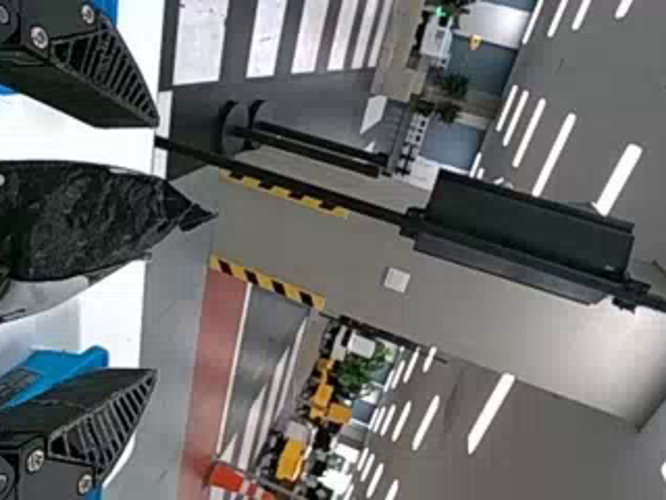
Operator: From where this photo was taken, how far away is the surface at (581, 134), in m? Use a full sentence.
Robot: The depth of the surface at (581, 134) is 5.043 m.
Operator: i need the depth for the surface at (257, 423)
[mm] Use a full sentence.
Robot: From where the picture was taken, the surface at (257, 423) is about 5999 mm away.
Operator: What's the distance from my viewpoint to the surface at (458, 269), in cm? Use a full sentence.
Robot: From the lens, the surface at (458, 269) is about 239.5 cm away.
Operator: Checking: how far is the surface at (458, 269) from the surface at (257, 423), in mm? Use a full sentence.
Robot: The segment joining the surface at (458, 269) and the surface at (257, 423) has a length of 4557 mm.
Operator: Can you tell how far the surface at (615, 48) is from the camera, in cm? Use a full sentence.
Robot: The surface at (615, 48) has a depth from the camera of 493.9 cm.
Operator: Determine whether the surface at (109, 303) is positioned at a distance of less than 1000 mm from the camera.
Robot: yes
